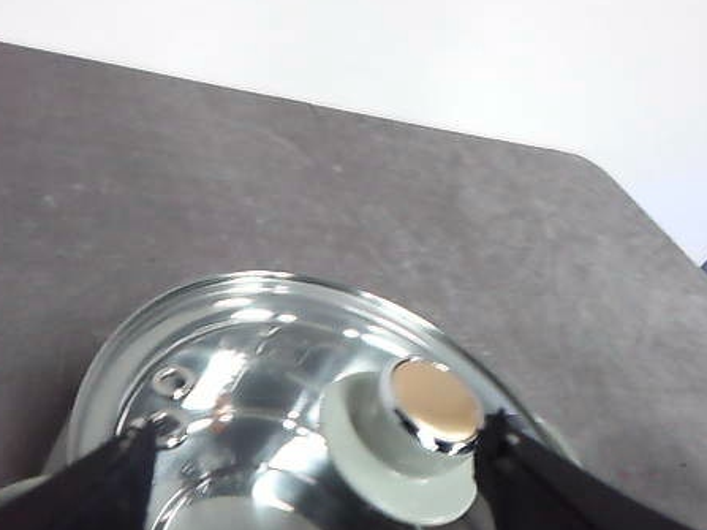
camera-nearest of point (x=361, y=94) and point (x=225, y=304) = Point (x=225, y=304).
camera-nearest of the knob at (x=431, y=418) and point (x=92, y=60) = The knob at (x=431, y=418).
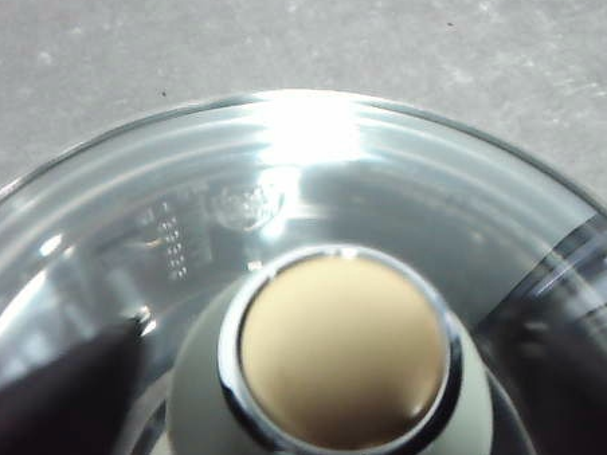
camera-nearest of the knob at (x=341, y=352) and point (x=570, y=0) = The knob at (x=341, y=352).
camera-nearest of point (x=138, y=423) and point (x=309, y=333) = Point (x=309, y=333).
